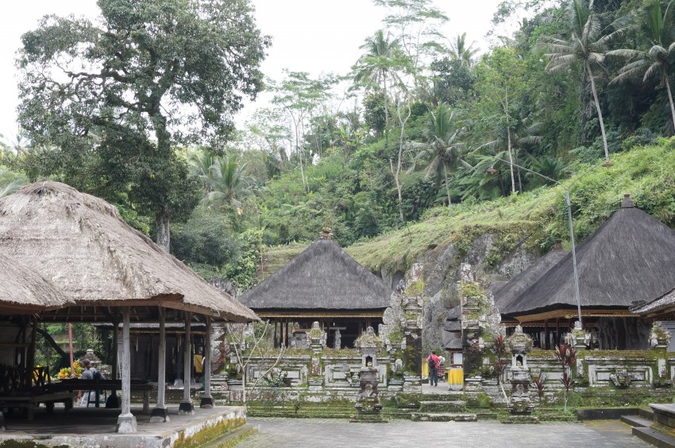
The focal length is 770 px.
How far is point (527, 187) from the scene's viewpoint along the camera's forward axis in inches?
1928

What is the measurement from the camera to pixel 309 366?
20.1m

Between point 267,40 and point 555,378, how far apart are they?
17356 millimetres

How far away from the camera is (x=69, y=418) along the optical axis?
43.1ft

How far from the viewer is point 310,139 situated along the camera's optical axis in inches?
2624

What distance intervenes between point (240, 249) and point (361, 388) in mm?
24782

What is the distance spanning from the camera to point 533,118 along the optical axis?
50783 mm

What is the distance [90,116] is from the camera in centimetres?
2879

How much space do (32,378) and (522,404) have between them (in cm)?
1085

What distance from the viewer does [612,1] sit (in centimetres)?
4619

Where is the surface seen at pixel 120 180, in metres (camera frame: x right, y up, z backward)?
(-7.87, 1.57, -28.01)

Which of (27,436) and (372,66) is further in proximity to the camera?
(372,66)

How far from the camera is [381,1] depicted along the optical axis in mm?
59724

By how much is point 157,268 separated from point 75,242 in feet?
4.04

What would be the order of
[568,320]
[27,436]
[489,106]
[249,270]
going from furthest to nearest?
1. [489,106]
2. [249,270]
3. [568,320]
4. [27,436]

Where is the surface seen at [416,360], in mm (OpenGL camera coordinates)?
(2046, -3527, -19937)

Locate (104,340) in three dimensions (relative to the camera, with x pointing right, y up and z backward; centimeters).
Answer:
(-885, -442, -2925)

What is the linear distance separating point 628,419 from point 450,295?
22.2 meters

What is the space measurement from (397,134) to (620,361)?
3893 centimetres

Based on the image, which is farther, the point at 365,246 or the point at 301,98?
the point at 301,98

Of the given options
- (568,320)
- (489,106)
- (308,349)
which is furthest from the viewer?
(489,106)

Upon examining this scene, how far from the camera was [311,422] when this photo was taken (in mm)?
18037

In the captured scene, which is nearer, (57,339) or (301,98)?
(57,339)
